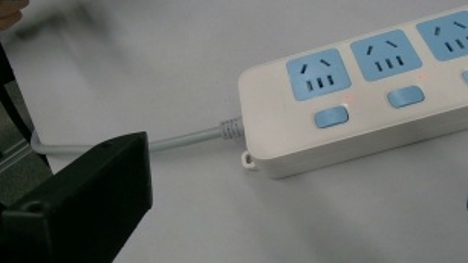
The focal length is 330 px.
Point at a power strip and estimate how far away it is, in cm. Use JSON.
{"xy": [441, 75], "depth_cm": 18.4}
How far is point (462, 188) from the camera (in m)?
0.176
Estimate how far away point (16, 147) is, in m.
1.313
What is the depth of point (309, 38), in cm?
26.4
